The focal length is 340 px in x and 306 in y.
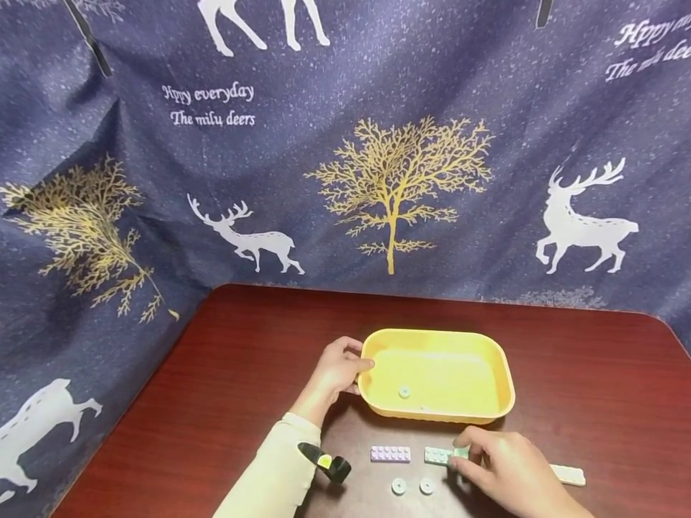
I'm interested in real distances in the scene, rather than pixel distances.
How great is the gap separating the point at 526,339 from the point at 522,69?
0.508m

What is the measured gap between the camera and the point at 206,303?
0.817m

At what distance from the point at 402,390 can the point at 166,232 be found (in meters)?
0.567

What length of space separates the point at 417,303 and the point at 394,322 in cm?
8.9

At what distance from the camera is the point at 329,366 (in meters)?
0.514

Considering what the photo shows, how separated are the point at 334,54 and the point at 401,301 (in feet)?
1.859

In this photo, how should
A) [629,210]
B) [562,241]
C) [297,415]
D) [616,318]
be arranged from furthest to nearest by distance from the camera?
[616,318] → [562,241] → [629,210] → [297,415]

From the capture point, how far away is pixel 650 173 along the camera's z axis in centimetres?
48.4

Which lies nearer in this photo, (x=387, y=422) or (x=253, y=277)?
(x=387, y=422)

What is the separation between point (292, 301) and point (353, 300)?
0.147 m

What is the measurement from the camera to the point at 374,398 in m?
0.599

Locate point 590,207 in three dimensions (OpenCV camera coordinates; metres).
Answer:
(0.403, -0.095, 0.541)

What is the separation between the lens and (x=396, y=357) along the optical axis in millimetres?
602

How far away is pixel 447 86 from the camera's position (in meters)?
0.431

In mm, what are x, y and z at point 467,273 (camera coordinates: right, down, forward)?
(251, 32, 686)

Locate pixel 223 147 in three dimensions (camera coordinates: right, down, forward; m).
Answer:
(-0.187, -0.190, 0.527)

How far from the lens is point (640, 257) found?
585 millimetres

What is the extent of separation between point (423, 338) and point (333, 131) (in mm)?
410

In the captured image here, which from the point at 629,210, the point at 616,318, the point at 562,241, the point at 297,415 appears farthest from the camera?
the point at 616,318

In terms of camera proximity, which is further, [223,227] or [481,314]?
[481,314]

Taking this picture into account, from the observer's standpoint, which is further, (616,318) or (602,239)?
(616,318)

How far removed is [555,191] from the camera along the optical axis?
21.44 inches

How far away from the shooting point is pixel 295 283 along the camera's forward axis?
79.7 centimetres
